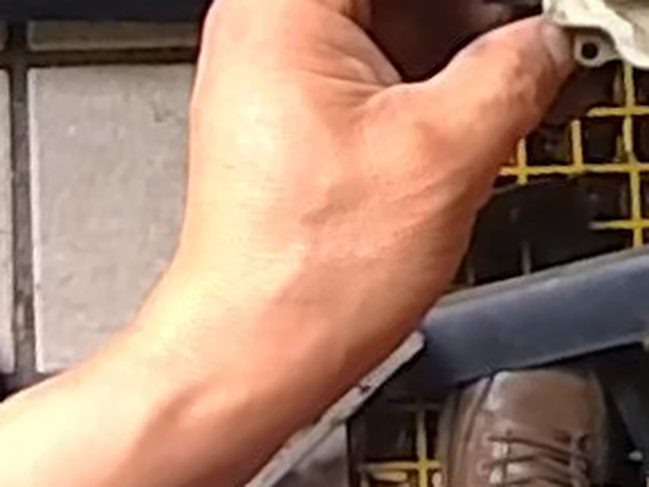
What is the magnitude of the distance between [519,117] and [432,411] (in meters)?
0.60

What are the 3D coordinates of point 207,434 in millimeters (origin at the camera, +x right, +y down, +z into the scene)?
(-27, 44, 318)

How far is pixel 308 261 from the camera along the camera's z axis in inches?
12.23

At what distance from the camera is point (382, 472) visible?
91.8 cm

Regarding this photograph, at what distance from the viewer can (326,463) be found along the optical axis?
905 mm

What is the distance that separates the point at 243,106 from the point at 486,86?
0.06 metres

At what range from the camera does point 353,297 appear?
12.30 inches

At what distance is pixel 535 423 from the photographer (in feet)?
2.85

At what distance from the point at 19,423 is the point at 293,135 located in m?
0.09

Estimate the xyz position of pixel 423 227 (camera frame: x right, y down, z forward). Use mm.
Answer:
(22, -4, 312)

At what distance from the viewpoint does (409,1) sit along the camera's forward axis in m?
0.38

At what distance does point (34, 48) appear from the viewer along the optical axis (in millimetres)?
906

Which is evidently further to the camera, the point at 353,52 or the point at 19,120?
the point at 19,120

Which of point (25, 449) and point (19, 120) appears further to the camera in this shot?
point (19, 120)

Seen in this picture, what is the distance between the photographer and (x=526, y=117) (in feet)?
1.08

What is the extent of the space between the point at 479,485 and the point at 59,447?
0.56 meters

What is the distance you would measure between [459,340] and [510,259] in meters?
0.09

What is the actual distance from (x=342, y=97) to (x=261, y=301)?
49 mm

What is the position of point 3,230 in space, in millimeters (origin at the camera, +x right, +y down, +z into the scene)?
(-211, -9, 907)

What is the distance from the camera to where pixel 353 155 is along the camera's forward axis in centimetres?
31.0
